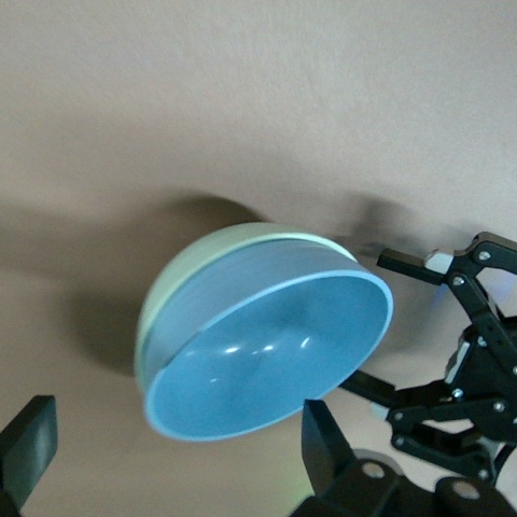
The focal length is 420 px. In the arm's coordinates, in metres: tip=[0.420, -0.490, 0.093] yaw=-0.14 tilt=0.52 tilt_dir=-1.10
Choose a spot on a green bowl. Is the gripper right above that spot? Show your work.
Green bowl: at (192, 269)
Spot straight below the gripper: (134, 289)
Offset right in the picture ~ 0.021 m
Offset up in the picture ~ 0.037 m
Picture right, in the arm's axes = (cos(yaw), sin(yaw)) = (cos(-0.14), sin(-0.14)) = (0.990, -0.140)
Picture up, in the arm's axes = (-sin(yaw), cos(yaw)) = (0.140, 0.990)
Move = offset right * picture right + offset up * picture up = 0.021 * (0.990, -0.140) + 0.037 * (0.140, 0.990) = (0.026, 0.034) m
Target = tip + move = (0.420, -0.490) + (0.026, 0.034) = (0.446, -0.456) m
Distance to move = sqrt(0.026**2 + 0.034**2) = 0.043 m
Lined up (within 0.02 m)? 0.043 >= 0.02, so no
